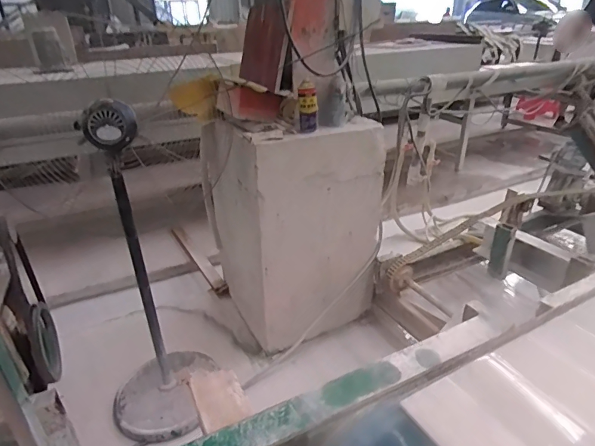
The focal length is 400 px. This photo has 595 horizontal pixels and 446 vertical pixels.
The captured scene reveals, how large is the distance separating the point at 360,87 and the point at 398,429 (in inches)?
61.05

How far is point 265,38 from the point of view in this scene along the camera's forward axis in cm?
148.6

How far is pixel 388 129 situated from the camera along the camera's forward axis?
2818 millimetres

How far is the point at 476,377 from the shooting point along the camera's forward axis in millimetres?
662

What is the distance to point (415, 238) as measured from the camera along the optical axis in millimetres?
2523

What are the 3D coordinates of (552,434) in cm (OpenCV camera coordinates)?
(36.4, 30.1, 57.2)

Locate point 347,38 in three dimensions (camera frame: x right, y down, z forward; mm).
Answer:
(181, -673, 1458)

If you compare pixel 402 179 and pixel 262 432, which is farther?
pixel 402 179

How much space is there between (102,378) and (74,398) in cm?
12.2

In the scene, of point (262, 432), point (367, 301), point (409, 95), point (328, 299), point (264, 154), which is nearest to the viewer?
point (262, 432)

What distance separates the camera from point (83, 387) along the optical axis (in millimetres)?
1597

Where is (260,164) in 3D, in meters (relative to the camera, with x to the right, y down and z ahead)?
(-0.122, -0.195, 1.326)

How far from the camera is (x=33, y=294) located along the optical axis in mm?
1047

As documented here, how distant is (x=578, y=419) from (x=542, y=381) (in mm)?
78

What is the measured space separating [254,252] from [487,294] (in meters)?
1.26

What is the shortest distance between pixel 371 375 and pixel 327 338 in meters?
1.08

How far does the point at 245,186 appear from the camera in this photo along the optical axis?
4.938ft

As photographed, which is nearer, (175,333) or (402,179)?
(175,333)

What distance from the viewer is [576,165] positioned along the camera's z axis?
234.0 centimetres

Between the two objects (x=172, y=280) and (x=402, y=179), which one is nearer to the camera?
(x=172, y=280)

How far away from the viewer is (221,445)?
60.3 cm

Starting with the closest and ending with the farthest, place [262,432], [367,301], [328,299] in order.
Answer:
1. [262,432]
2. [328,299]
3. [367,301]

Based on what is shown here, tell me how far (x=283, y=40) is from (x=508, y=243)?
3.405 ft
